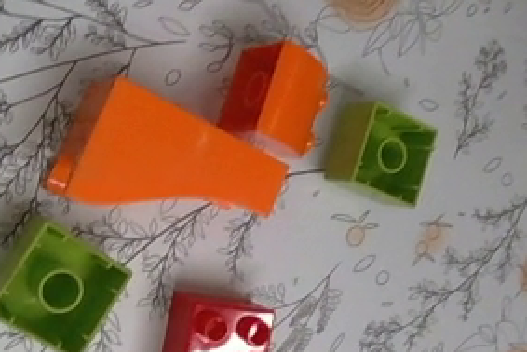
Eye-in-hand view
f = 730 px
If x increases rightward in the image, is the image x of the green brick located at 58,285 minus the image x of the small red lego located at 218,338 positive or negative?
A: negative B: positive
A
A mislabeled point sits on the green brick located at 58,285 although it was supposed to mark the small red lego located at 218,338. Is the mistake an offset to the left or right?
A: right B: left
B
